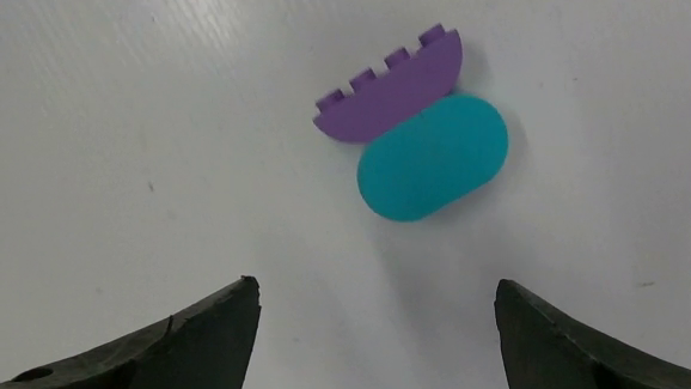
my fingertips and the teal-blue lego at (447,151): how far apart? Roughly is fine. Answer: 66 mm
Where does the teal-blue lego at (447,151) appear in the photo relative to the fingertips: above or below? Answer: above
